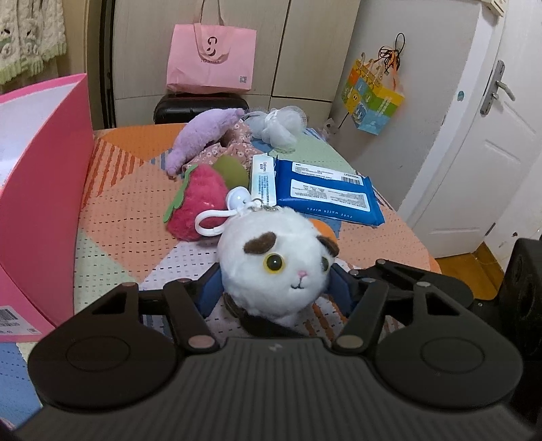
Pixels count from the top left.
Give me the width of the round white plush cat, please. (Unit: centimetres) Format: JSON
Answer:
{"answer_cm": 6.5}
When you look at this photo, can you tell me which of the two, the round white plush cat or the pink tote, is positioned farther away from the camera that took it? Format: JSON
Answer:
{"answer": "pink tote"}
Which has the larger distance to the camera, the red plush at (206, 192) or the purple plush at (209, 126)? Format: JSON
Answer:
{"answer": "purple plush"}
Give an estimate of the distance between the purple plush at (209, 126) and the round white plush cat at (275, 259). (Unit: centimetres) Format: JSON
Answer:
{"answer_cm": 19.0}
